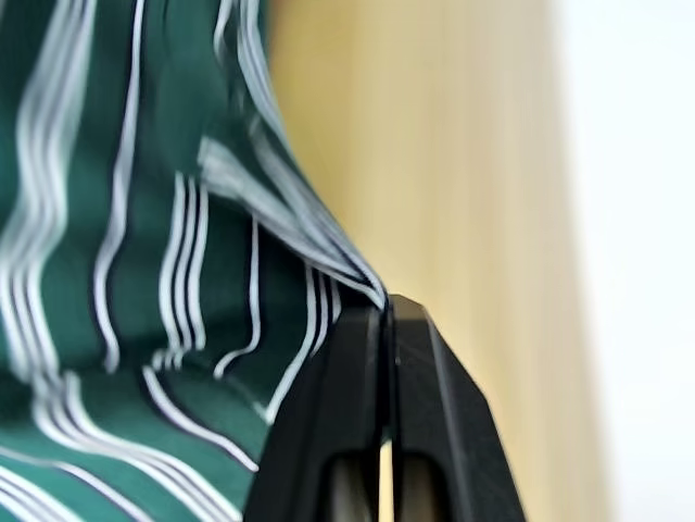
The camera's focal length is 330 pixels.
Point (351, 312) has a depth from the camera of 7.7 cm.
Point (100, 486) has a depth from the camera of 12.4 cm.
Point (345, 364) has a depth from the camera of 6.4 cm.
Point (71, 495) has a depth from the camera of 12.2 cm.
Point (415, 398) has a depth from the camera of 5.9 cm.
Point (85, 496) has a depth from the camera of 12.2 cm.
